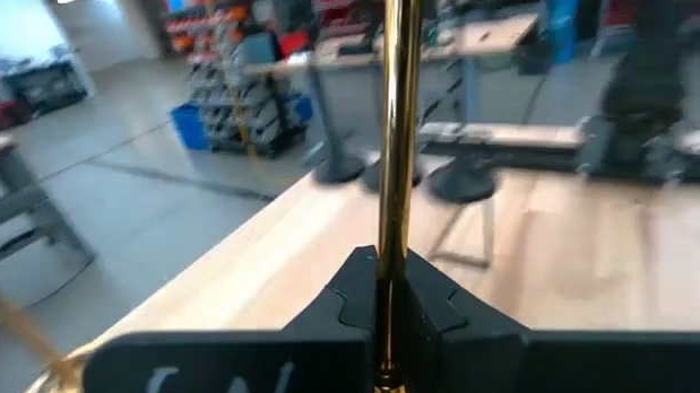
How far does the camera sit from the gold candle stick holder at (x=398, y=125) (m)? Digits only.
0.073
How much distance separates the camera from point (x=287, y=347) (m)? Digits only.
0.035
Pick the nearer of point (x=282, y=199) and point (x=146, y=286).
point (x=282, y=199)
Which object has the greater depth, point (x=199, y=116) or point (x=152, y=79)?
point (x=152, y=79)
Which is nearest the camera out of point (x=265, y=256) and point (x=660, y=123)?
point (x=265, y=256)
